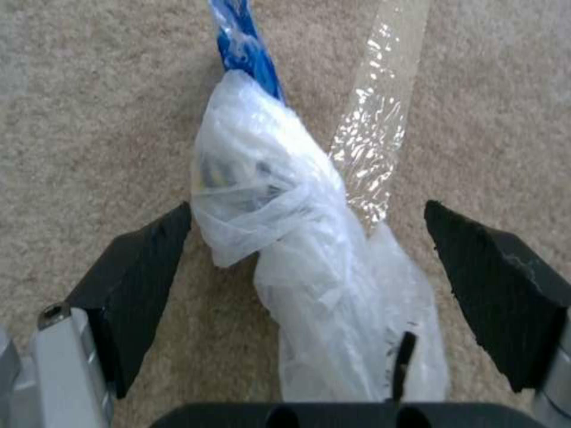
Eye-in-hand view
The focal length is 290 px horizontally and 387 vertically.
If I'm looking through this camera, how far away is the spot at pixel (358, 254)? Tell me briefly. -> Maybe 0.100m.
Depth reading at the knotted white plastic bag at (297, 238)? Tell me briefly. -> It's roughly 0.099m from the lens.
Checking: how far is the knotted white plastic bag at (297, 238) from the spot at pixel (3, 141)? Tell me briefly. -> I'd say 0.159m.
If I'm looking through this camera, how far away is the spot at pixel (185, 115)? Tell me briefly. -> Maybe 0.174m.
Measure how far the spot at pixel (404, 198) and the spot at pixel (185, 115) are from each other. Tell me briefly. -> I'd say 0.137m.
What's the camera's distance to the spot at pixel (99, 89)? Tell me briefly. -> I'd estimate 0.171m.
